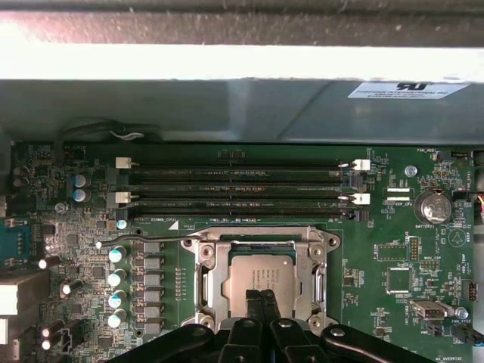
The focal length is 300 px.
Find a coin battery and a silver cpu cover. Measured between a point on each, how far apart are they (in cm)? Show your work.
Coin battery: at (437, 205), depth: about 19.1 cm
Silver cpu cover: at (213, 281), depth: about 18.5 cm
Difference across the image: about 15.1 cm
Depth difference = 19.1 - 18.5 = 0.6 cm
Total distance = sqrt(difference across the image^2 + depth difference^2) = sqrt(15.1^2 + 0.6^2) = 15.1 cm
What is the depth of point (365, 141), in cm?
19.1
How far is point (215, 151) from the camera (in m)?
0.193
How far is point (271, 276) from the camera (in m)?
0.186
